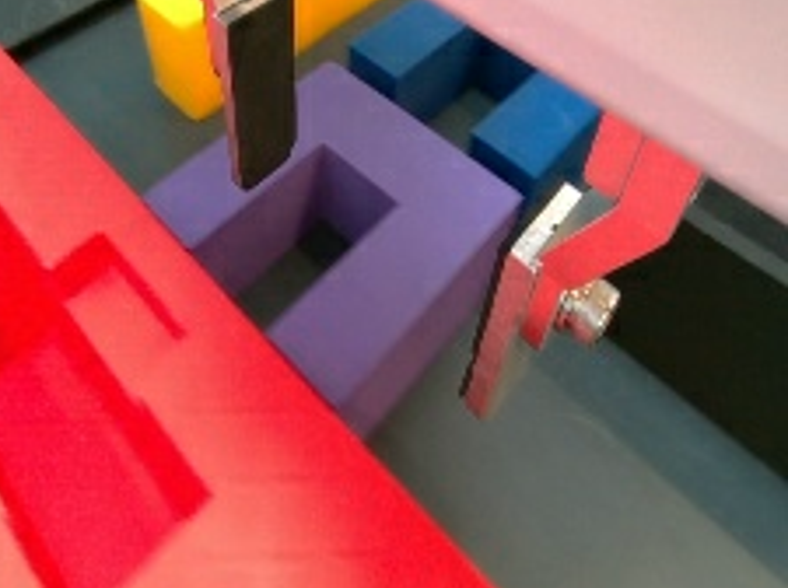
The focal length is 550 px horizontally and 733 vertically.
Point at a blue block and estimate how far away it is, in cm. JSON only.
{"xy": [418, 57], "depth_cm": 24.3}
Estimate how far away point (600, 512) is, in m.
0.175
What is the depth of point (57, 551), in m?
0.162
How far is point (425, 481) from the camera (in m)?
0.180
